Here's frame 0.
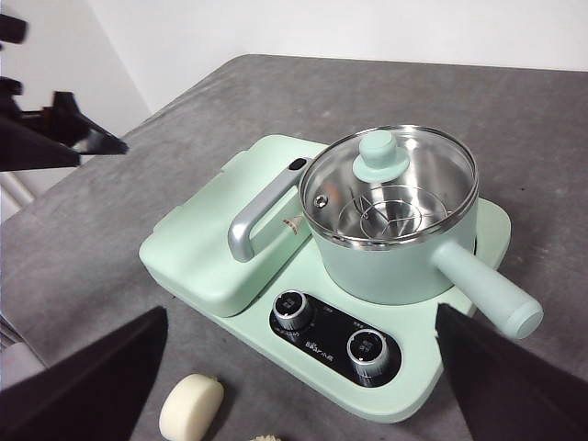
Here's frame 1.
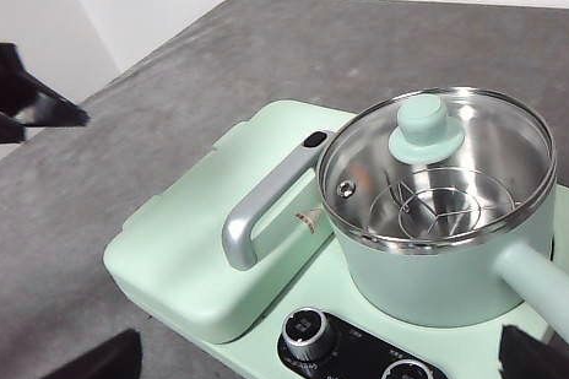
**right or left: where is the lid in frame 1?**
right

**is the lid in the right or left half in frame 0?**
right

